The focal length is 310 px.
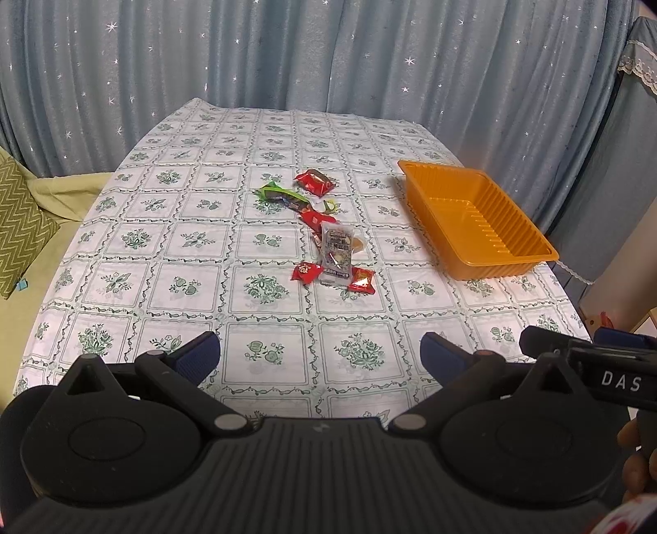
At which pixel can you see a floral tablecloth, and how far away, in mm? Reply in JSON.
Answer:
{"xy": [189, 288], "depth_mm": 352}

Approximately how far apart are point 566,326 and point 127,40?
1.308m

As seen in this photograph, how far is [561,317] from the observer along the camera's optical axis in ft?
1.247

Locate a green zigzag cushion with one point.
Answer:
[21, 222]

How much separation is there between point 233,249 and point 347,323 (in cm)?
18.5

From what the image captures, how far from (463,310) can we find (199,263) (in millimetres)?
356

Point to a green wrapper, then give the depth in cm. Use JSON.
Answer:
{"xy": [279, 194], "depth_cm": 47.6}

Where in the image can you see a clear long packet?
[336,252]

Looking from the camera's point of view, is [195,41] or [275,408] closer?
[275,408]

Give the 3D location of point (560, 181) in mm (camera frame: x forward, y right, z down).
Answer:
(1118, 1166, -381)

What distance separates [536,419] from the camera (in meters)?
0.051

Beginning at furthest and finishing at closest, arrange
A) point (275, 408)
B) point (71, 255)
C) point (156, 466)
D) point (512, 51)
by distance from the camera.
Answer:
point (512, 51)
point (71, 255)
point (275, 408)
point (156, 466)

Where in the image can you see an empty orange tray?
(513, 269)

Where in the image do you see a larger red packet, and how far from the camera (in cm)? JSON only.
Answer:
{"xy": [314, 182], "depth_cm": 52.1}

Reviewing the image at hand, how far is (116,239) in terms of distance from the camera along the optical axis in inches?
15.44

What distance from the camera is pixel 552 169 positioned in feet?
3.605

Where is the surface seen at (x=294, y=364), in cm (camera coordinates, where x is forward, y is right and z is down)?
(30.1, -2.7, 10.7)

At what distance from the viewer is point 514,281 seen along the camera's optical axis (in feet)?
1.409

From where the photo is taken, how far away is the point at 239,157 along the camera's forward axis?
1.920 feet

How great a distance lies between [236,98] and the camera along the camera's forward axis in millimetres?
873

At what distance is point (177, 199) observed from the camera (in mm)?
480

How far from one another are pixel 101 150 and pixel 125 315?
96.8cm

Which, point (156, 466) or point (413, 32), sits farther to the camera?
point (413, 32)
